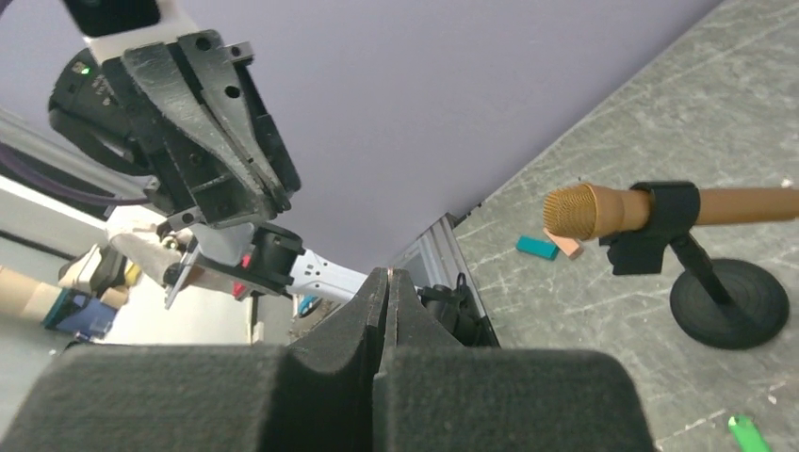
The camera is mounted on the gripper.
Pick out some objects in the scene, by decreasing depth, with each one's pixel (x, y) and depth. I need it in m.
teal block: [546, 250]; 0.684 m
orange block: [571, 248]; 0.645 m
black microphone stand: [721, 303]; 0.465 m
gold microphone: [583, 211]; 0.326 m

